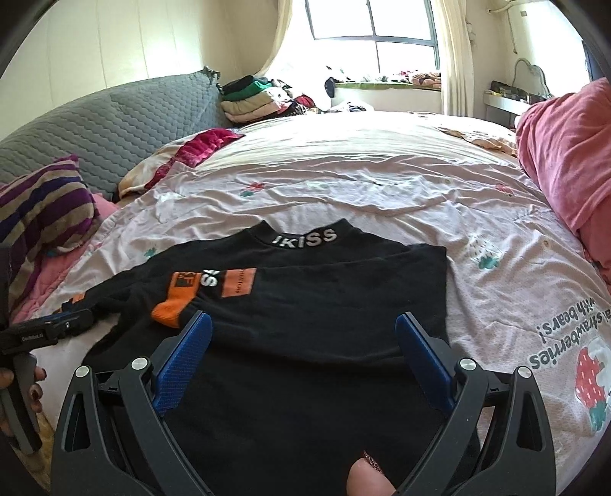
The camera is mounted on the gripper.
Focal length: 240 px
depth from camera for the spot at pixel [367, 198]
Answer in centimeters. About 42.2 centimeters.
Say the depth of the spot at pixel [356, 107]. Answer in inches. It's roughly 80.2 inches from the lens.
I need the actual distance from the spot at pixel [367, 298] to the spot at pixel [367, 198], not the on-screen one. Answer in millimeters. It comes to 241 millimeters.
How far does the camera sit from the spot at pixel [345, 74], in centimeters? 227.7 centimeters or so.
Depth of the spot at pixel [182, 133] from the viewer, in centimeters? Around 120.9 centimeters.
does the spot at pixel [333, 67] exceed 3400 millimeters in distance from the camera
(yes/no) no
